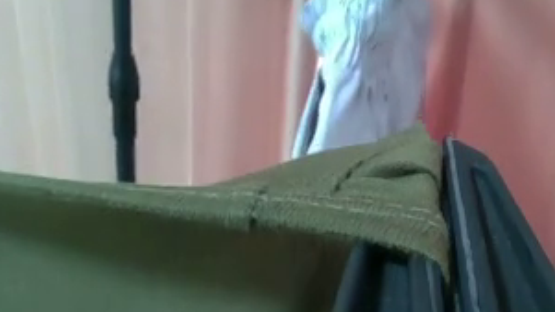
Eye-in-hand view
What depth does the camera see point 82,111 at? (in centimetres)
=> Depth: 84.8cm.
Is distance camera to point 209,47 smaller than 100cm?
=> Yep.
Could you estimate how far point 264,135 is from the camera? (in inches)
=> That's 26.6in.
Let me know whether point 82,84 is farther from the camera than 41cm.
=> Yep.
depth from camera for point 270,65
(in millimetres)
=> It's roughly 642mm from the lens.
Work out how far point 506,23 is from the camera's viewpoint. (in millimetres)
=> I'd estimate 436mm.
